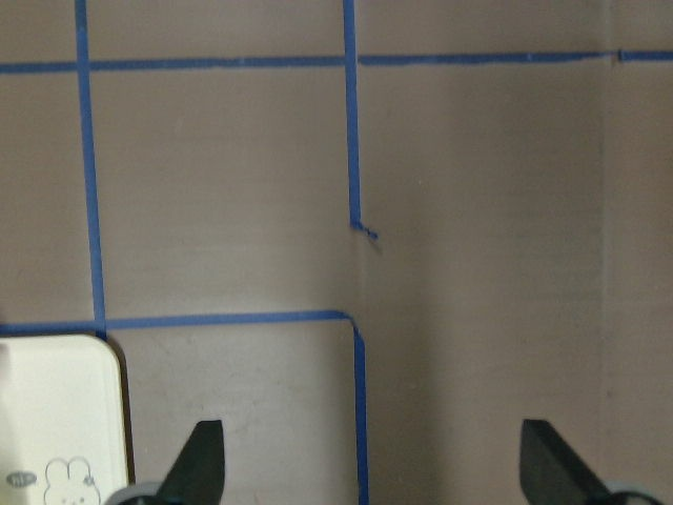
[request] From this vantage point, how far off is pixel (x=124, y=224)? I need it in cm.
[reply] About 44.7 cm
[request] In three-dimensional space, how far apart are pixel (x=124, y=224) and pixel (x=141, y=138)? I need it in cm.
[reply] About 8.0 cm
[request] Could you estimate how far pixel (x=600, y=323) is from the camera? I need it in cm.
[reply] About 47.4 cm
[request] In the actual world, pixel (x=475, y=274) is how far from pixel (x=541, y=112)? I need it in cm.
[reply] About 16.3 cm
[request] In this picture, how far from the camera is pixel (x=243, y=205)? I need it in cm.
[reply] About 45.1 cm
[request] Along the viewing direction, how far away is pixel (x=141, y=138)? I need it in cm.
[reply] About 44.2 cm
